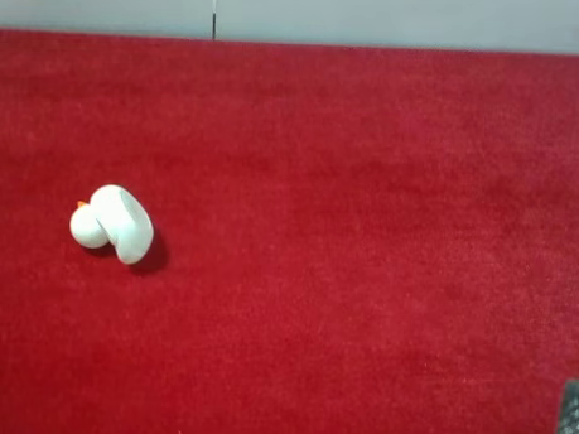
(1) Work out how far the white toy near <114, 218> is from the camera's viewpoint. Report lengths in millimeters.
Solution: The depth is 470 mm.
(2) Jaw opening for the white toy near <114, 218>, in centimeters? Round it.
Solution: Around 4 cm across.
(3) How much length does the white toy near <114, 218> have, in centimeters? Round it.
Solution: 5 cm end to end.
